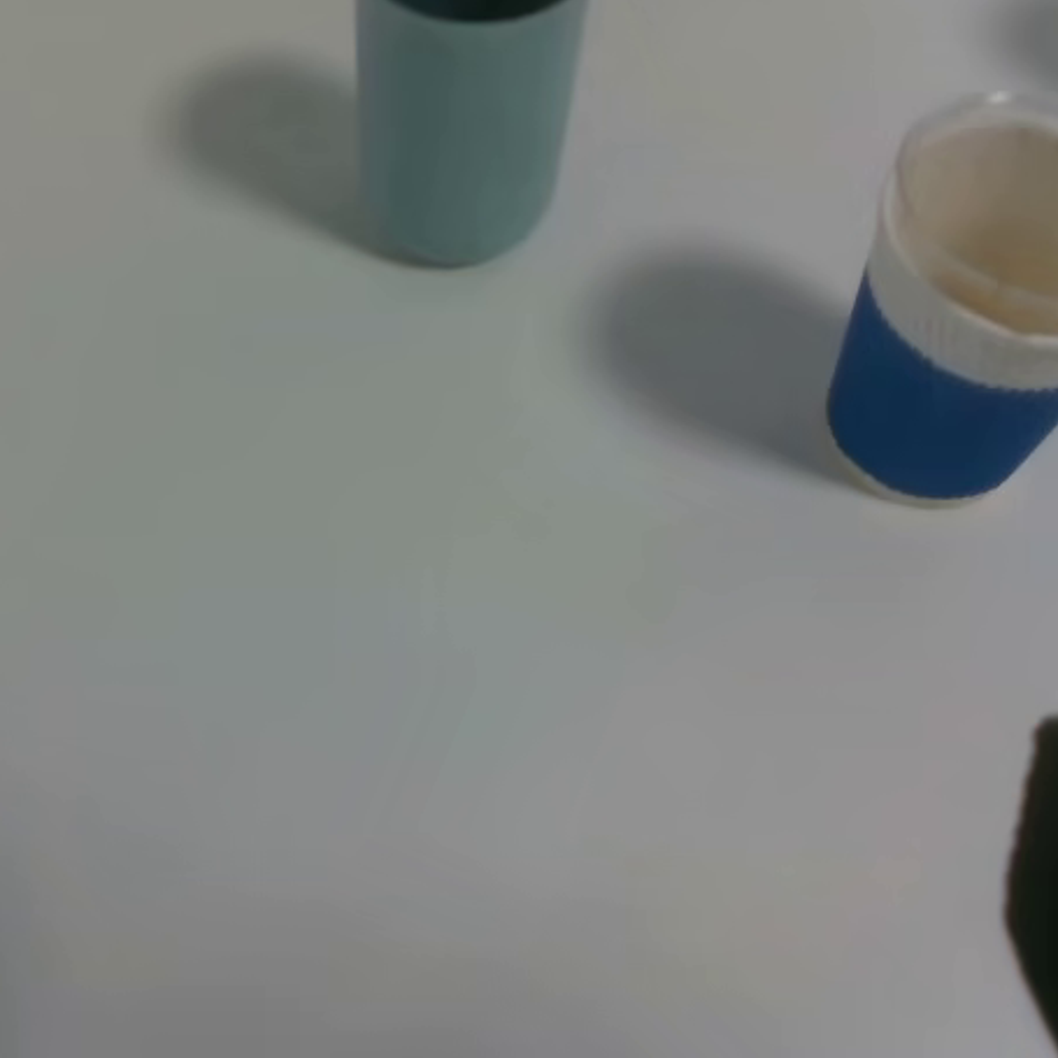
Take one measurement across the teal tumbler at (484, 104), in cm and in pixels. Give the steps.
True size ≈ 6.1 cm
Edge pixels: (359, 104), (570, 104)
Size in pixels = 570 - 359 = 211 px
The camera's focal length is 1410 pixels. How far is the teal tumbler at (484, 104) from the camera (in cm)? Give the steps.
Distance from the camera = focal length * true size / size in pixels = 1410 * 6.1 / 211 = 40.8 cm
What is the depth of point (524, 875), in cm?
33.8
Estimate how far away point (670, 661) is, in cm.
36.9
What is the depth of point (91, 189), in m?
0.46
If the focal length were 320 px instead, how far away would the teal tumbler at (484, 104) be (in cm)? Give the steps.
Distance from the camera = focal length * true size / size in pixels = 320 * 6.1 / 211 = 9.3 cm
